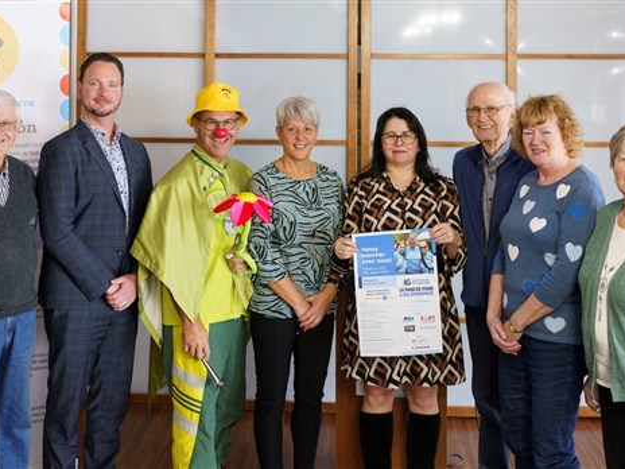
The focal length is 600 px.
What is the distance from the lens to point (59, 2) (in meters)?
2.60

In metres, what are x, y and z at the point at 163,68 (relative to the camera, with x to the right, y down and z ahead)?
(-0.87, -0.98, 3.50)

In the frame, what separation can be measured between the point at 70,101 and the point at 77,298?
3.26 ft

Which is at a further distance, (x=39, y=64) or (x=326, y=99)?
(x=326, y=99)

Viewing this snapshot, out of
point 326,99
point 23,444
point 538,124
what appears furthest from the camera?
point 326,99

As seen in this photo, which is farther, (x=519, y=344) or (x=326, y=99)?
(x=326, y=99)

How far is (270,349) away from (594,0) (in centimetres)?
279

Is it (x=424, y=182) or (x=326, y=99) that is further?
(x=326, y=99)

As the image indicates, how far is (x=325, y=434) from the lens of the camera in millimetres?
3216

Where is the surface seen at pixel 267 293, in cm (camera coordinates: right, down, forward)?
(-17, 22, 220)

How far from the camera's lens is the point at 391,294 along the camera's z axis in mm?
2155

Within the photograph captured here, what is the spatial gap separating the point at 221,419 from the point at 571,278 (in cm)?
146

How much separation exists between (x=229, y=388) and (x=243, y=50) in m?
2.00

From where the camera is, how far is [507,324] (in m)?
2.01

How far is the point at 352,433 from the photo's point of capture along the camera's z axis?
7.99ft

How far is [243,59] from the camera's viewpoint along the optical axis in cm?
347

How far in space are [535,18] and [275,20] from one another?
4.90 feet

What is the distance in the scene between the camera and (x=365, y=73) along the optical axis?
3.44 metres

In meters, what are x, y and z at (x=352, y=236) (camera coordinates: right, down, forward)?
(0.14, 0.01, 2.15)

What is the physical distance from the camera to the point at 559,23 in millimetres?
3455

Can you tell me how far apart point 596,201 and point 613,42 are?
6.84ft

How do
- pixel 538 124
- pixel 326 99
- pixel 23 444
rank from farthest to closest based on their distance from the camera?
1. pixel 326 99
2. pixel 23 444
3. pixel 538 124

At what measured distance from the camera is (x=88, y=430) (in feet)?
7.64
